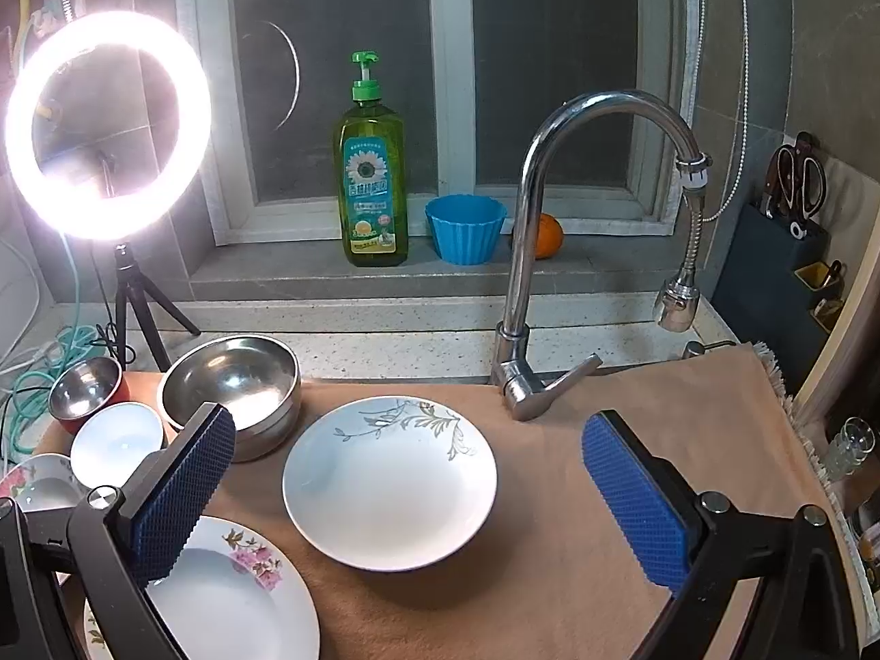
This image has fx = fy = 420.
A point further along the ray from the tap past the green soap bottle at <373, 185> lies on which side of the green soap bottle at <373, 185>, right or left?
left
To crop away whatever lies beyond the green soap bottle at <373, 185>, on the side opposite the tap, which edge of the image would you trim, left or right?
left
